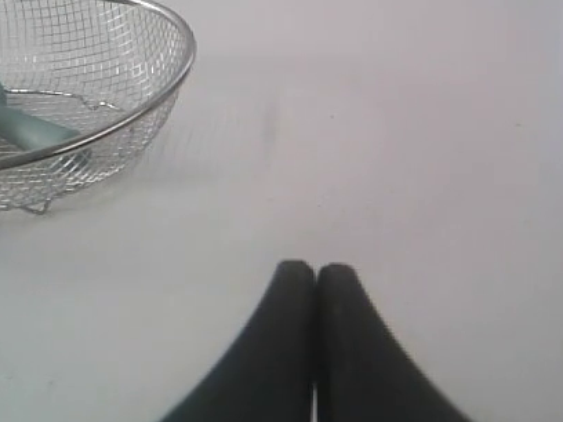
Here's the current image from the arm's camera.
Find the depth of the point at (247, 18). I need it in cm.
~56.0 centimeters.
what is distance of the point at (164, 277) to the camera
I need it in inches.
~13.7 inches.
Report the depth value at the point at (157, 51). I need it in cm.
~44.1 centimeters.
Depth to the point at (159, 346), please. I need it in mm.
~318 millimeters.
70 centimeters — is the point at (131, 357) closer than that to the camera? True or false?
True.
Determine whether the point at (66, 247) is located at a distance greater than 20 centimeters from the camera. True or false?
True.
